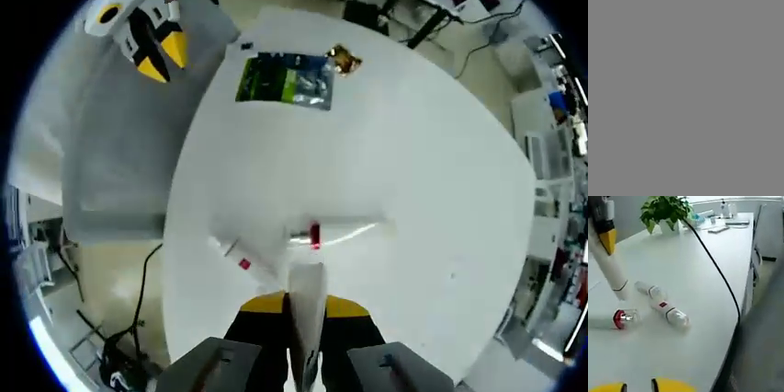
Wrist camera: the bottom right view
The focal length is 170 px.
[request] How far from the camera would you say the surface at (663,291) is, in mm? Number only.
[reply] 446
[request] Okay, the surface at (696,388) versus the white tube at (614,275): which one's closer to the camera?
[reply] surface at (696,388)
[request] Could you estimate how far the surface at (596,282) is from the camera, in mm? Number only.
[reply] 656
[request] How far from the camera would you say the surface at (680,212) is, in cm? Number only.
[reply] 106.9
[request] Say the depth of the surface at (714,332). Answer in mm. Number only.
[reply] 323
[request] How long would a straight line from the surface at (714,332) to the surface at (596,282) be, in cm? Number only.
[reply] 57.5
